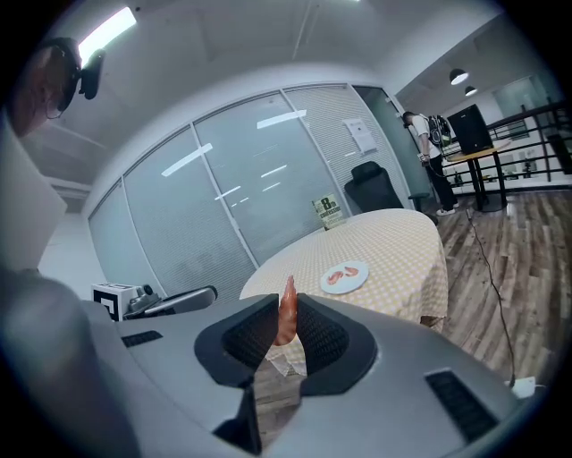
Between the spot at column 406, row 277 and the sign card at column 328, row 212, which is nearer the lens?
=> I'd say the spot at column 406, row 277.
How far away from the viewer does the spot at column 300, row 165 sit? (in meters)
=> Close to 1.246 meters.
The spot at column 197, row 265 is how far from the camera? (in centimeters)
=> I'd say 112.9 centimeters.
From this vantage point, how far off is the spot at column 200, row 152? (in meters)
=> Close to 1.101 meters.
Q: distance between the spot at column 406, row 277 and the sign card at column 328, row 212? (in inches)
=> Straight line: 29.6 inches.
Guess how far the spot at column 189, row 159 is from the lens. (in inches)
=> The depth is 42.8 inches.
